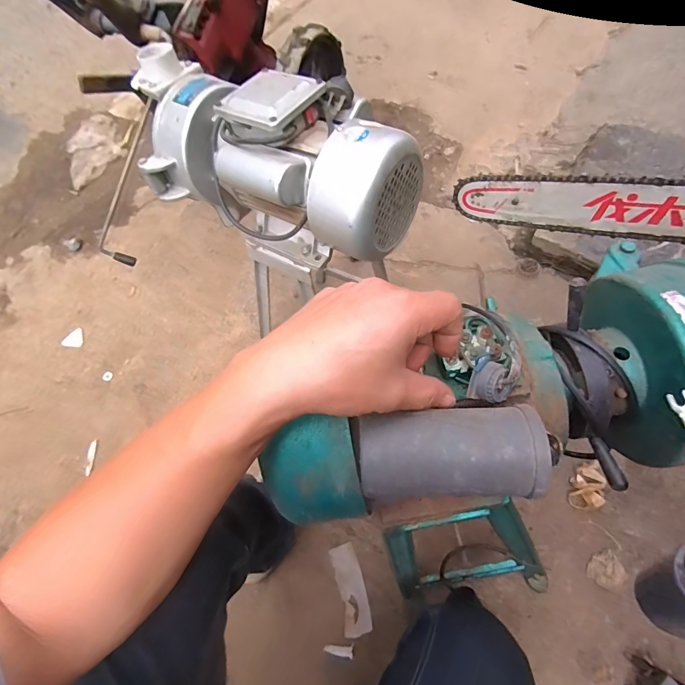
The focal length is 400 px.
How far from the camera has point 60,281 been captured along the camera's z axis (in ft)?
3.66

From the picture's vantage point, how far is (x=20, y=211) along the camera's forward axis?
1.18 metres

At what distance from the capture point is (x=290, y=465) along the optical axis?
298mm

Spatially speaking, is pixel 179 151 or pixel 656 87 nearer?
pixel 179 151

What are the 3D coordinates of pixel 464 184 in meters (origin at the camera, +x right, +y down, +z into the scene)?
(0.174, -0.226, 0.565)

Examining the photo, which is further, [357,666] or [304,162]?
[357,666]

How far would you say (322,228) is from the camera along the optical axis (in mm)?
493

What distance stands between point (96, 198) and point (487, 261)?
117.3 centimetres

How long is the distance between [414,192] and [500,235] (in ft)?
1.89

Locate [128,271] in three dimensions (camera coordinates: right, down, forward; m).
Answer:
(-0.580, -0.193, 1.073)

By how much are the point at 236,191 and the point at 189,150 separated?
8.4cm

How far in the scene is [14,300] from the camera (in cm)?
107.2

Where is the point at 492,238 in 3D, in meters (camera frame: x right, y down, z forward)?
(0.384, -0.265, 1.011)

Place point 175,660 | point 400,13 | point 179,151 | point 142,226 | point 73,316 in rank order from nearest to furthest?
point 175,660, point 179,151, point 73,316, point 142,226, point 400,13

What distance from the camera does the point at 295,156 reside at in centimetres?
47.2

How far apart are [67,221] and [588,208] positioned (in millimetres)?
1333

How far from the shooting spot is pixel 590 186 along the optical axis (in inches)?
19.23

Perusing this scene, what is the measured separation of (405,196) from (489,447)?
0.38 m

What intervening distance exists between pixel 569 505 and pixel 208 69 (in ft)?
3.96

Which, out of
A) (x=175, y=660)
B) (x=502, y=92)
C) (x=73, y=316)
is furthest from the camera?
(x=502, y=92)

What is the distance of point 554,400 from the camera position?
11.75 inches

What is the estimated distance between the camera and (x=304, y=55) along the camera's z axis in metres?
1.00

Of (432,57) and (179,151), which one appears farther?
(432,57)
